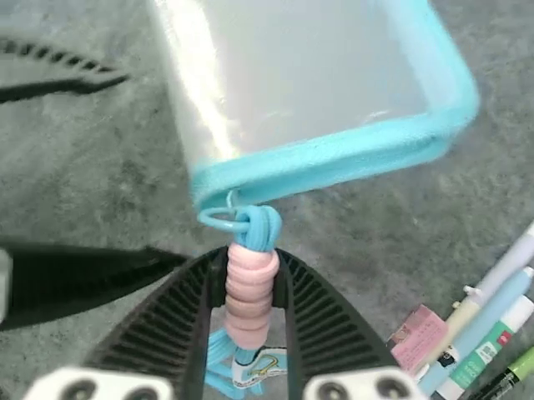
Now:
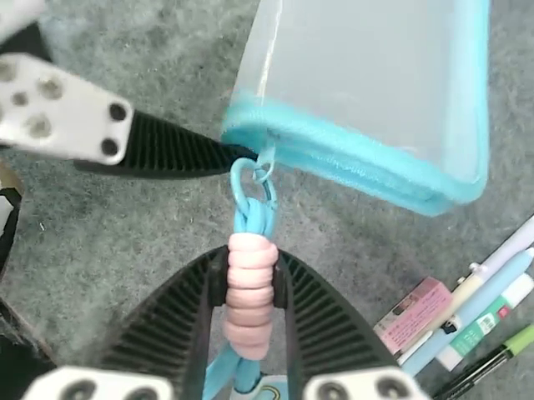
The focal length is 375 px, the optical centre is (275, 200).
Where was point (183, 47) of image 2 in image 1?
[134, 93]
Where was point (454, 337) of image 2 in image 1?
[453, 369]
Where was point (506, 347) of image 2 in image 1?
[510, 371]
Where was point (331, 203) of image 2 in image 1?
[308, 239]
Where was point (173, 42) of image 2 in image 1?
[122, 87]
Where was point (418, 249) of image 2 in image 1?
[409, 277]
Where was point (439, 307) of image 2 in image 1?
[434, 338]
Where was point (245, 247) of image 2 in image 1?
moved
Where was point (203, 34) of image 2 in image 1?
[155, 76]
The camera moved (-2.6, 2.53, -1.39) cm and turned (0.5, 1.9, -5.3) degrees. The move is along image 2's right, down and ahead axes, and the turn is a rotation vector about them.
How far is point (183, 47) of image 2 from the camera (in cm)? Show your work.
Same point in image 1: (134, 93)
Lens distortion: small
Without the rotation = (134, 93) rotated by (-0.5, -1.9, 5.3) degrees = (131, 82)
Shift in x = 131 - 183 = -52 px
Pixels from centre = 131 - 275 = -144 px
Depth = (focal length * move right - pixels from centre * move ahead) / shift = (375 * (-2.6) - (-144) * (-1.39)) / (-52) = (-975 - 200.16) / (-52) = -1175.16 / (-52) = 22.6 cm
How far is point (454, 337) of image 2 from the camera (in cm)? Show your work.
Same point in image 1: (453, 369)
Lens distortion: small
Without the rotation = (453, 369) rotated by (-0.5, -1.9, 5.3) degrees = (422, 386)
Shift in y = 386 - 337 = 49 px
Pixels from centre = 386 - 200 = 186 px
Depth = (focal length * move down - pixels from centre * move ahead) / shift = (375 * 2.53 - 186 * (-1.39)) / 49 = (948.75 - (-258.54)) / 49 = 1207.29 / 49 = 24.6 cm
